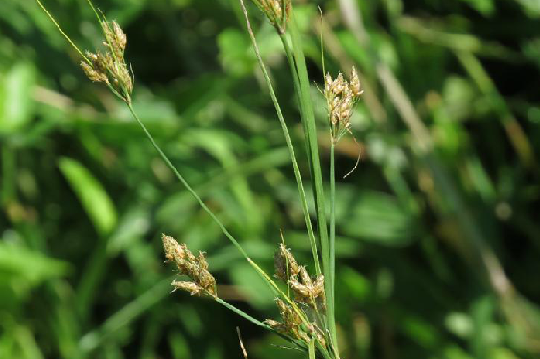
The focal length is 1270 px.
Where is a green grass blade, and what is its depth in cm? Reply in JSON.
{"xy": [315, 171], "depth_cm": 22.6}
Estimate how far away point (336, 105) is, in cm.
22.7
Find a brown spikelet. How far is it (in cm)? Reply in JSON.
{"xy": [189, 268], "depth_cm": 22.7}
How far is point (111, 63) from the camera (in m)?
0.228
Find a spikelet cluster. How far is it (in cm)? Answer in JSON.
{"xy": [301, 297], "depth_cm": 22.5}
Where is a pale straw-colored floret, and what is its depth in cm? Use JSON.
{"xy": [110, 62], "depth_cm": 22.8}
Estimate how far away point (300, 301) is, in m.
0.226
